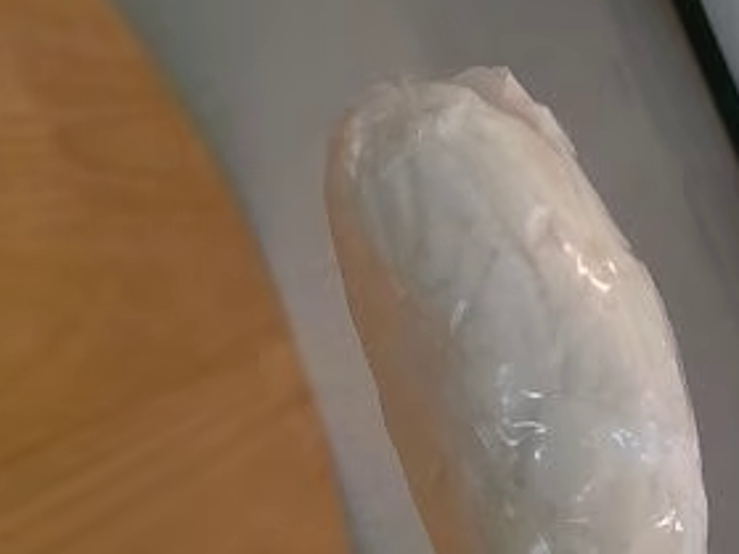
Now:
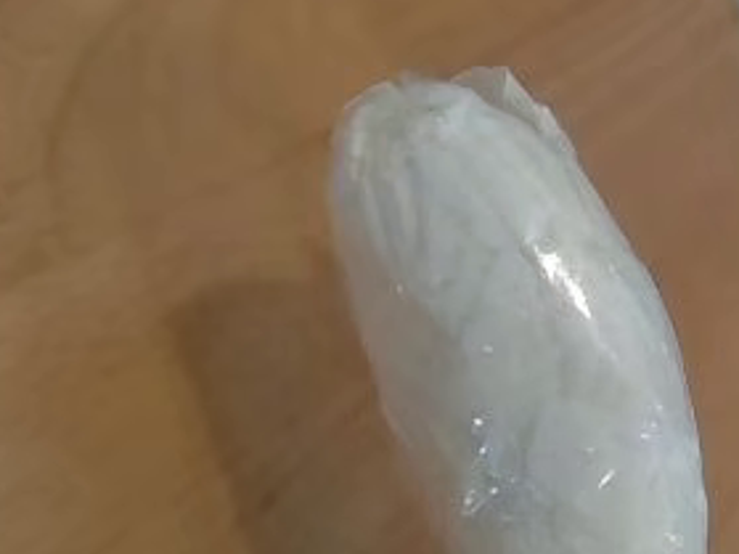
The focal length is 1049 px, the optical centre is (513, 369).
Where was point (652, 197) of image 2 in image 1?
out of view
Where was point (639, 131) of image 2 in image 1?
[178, 507]
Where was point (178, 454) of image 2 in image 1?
out of view
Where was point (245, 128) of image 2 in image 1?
out of view
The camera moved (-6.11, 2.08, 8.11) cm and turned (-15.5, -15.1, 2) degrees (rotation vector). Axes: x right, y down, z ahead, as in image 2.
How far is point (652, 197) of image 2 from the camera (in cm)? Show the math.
Same point in image 1: out of view, so can't triangulate
Depth ≈ 33.9 cm
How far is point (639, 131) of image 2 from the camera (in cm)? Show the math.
Same point in image 1: (178, 507)
Lens distortion: small
With the camera's turn undone = (178, 507) rotated by (15.5, 15.1, -2) degrees = (466, 226)
Disparity in x = 466 - 639 = -173 px
Pixels from centre = 466 - 513 = -47 px
Depth = (focal length · move right - pixels from centre · move ahead) / disparity = (1049 · (-6.11) - (-47) · 8.11) / (-173) = (-6409.39 - (-381.17)) / (-173) = -6028.22 / (-173) = 34.8 cm
